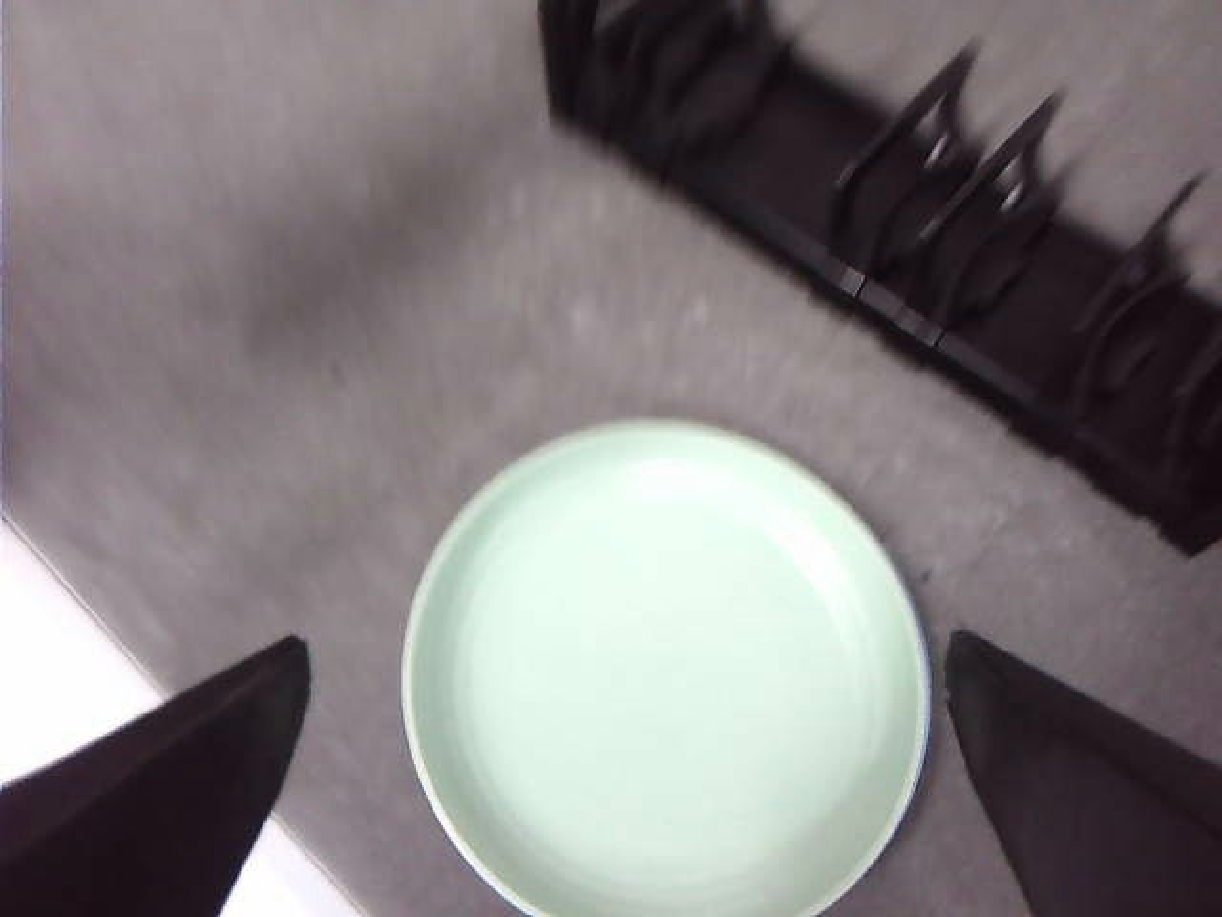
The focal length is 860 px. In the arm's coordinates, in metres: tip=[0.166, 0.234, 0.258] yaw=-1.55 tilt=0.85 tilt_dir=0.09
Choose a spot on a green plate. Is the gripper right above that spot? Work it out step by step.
Green plate: at (669, 667)
Where the gripper would land: (670, 814)
Gap right in the picture ≈ 0.001 m
Gap up in the picture ≈ 0.057 m
Picture right, in the arm's axes = (cos(yaw), sin(yaw)) = (cos(-1.55), sin(-1.55)) = (0.021, -1.000)
Picture up, in the arm's axes = (-sin(yaw), cos(yaw)) = (1.000, 0.021)
Move = gap right × picture right + gap up × picture up = 0.001 × (0.021, -1.000) + 0.057 × (1.000, 0.021) = (0.057, 0.000) m
Goal = tip + move = (0.166, 0.234) + (0.057, 0.000) = (0.223, 0.234) m
Distance to move = √(0.057² + 0.000²) = 0.057 m
Lined up (within 0.02 m)? 0.057 ≥ 0.02, so no
